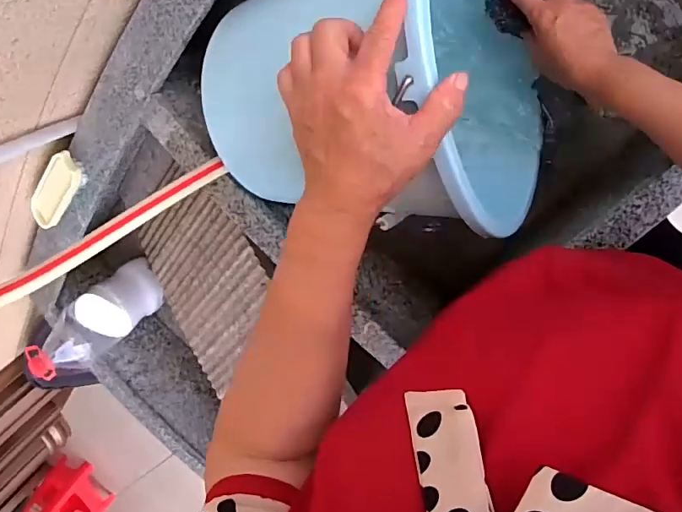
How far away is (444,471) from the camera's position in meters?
0.240

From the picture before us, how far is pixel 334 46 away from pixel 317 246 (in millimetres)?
129

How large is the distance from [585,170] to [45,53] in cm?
66.0

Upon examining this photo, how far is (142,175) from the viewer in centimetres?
83.3

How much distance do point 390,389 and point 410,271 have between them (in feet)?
1.371

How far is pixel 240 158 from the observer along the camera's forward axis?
53.5 centimetres

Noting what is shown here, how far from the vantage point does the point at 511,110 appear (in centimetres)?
54.1

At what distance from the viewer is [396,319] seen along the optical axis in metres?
0.623

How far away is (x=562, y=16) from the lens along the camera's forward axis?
0.409 metres

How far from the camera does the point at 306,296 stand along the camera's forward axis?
341 mm

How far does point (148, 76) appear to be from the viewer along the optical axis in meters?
0.555

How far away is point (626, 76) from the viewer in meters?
0.358

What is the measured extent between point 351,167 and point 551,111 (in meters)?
0.328

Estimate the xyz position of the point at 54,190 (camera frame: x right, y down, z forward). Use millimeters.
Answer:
(-404, -80, 648)

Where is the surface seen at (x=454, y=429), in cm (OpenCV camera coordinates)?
(5.7, 9.1, 25.6)

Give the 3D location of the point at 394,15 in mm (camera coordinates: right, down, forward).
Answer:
(33, -155, 311)
